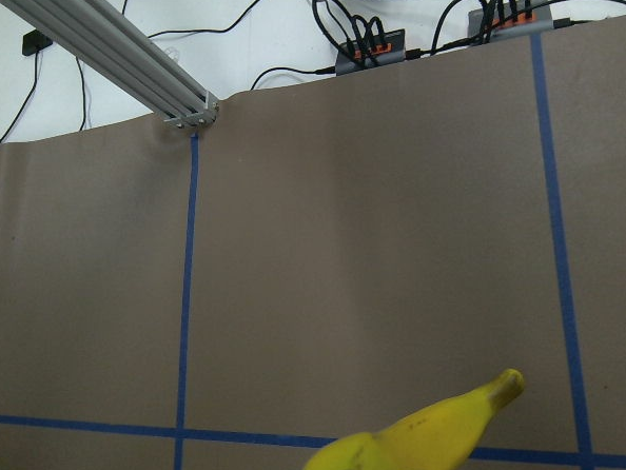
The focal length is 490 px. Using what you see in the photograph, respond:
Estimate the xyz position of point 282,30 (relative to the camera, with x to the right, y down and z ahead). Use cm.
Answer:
(-4.6, -31.6, 74.9)

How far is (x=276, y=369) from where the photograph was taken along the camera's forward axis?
50.6 centimetres

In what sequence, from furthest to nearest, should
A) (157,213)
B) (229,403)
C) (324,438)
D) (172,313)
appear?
(157,213) → (172,313) → (229,403) → (324,438)

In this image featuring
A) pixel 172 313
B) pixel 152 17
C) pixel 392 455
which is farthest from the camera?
pixel 152 17

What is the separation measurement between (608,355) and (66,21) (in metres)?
0.554

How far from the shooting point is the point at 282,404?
495mm

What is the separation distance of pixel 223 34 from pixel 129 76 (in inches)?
12.53

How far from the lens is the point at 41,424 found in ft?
1.985

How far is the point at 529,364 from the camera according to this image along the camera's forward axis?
0.421m

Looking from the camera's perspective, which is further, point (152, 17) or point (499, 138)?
point (152, 17)

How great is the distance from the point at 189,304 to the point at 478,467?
0.345 metres

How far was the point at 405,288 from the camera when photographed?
47.6 cm

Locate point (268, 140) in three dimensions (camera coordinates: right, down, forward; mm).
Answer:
(-53, -112, 578)

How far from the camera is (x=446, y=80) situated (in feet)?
1.681

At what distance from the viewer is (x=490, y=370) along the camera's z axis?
1.414 feet

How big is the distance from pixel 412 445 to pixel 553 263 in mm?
308

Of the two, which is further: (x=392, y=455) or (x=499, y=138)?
(x=499, y=138)

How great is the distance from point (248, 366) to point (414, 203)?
0.803 ft

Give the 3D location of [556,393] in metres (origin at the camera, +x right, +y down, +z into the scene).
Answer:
(0.205, 0.133, 0.408)

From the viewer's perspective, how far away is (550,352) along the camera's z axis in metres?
0.417

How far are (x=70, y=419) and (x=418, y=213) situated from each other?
1.584ft

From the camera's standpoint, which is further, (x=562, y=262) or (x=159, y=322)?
(x=159, y=322)

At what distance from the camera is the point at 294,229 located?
0.537 m
